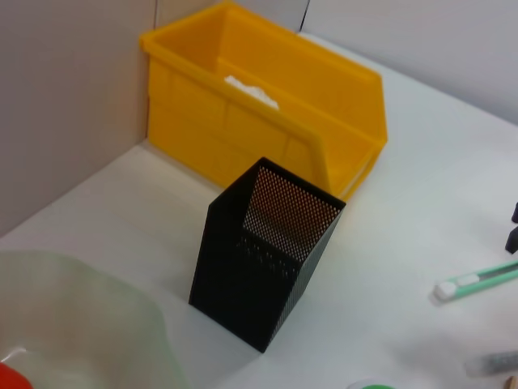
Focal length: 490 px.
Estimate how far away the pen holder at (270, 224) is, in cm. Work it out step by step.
Real size ≈ 12.7 cm
Edges: (216, 320), (297, 176)
Size in the image = sqrt((297 - 216)^2 + (320 - 176)^2) = 165 px
Distance = focal length * real size / size in the image = 490 * 12.7 / 165 = 37.7 cm
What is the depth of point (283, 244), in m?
0.40
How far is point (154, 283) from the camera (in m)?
0.40
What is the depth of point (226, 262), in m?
0.34
